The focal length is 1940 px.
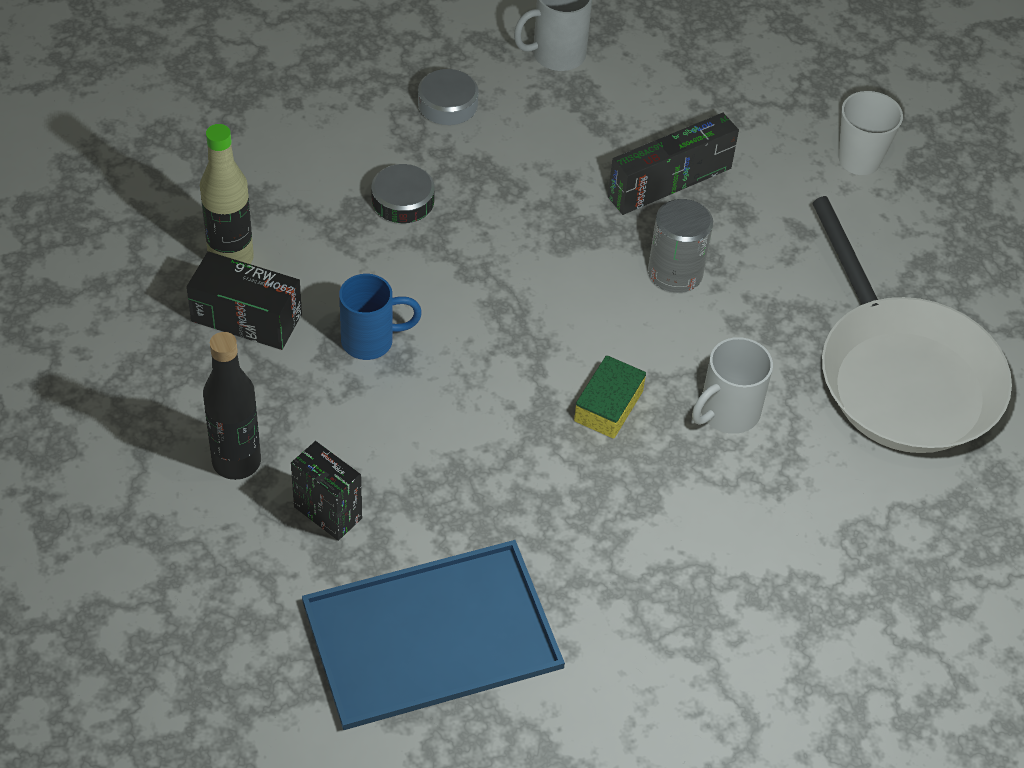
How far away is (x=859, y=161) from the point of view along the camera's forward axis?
8.831ft

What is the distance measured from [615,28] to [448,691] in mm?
1134

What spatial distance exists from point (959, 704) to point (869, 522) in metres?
0.257

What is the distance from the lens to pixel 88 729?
2149mm

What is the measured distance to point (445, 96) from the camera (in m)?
2.723

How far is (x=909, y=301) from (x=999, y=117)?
432 millimetres

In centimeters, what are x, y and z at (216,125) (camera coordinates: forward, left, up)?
(239.7, 36.4, 31.9)

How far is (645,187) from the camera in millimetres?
2630

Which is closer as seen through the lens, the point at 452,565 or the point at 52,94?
the point at 452,565

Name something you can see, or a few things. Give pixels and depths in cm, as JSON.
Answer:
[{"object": "mug", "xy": [734, 386], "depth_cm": 236.1}]

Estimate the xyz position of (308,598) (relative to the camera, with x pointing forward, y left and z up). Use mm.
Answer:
(2249, 235, -248)

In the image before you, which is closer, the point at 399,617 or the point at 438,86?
the point at 399,617

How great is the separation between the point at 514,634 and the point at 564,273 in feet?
1.824

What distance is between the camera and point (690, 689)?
221.5cm

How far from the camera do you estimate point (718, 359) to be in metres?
2.424

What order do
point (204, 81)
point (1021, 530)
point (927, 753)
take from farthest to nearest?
point (204, 81) → point (1021, 530) → point (927, 753)

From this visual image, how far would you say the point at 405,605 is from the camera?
7.416 feet

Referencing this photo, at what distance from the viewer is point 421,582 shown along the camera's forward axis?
7.481 feet
